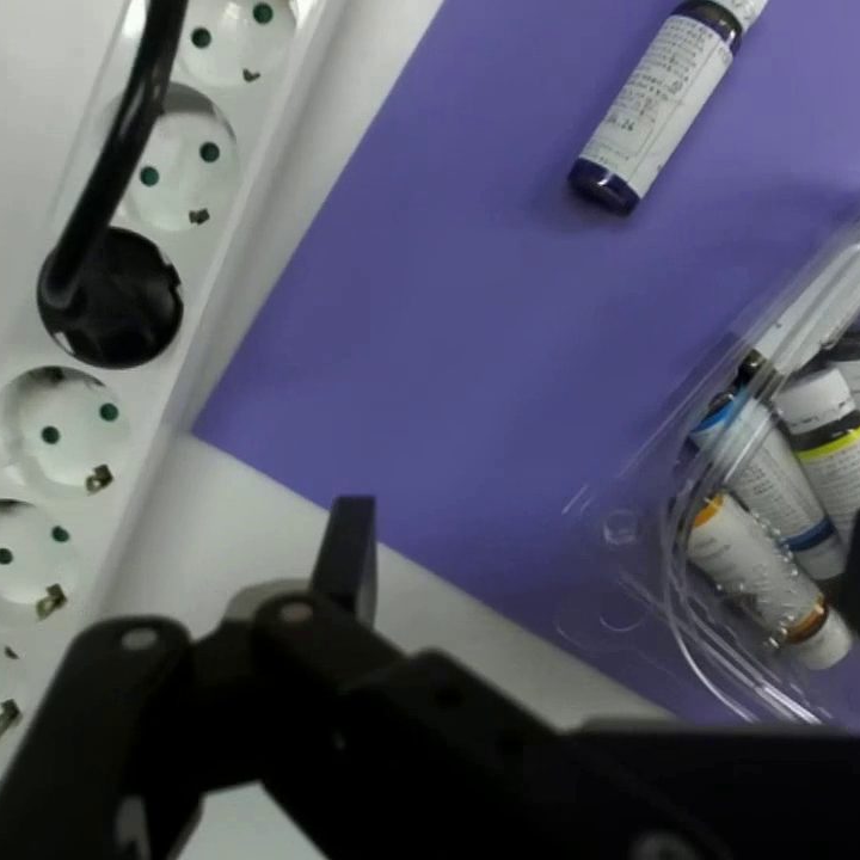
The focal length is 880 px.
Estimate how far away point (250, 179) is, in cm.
25.0
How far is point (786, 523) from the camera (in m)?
0.292
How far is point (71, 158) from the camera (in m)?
0.256
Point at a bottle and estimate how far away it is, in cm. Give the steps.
Location: (688, 57)
Edges: (633, 71), (698, 113)
Size in the image = √((698 - 633)² + (113 - 71)²) = 77 px
Physical size ≈ 2.3 cm
Depth = focal length · physical size / size in the image = 880 · 2.3 / 77 = 26.3 cm
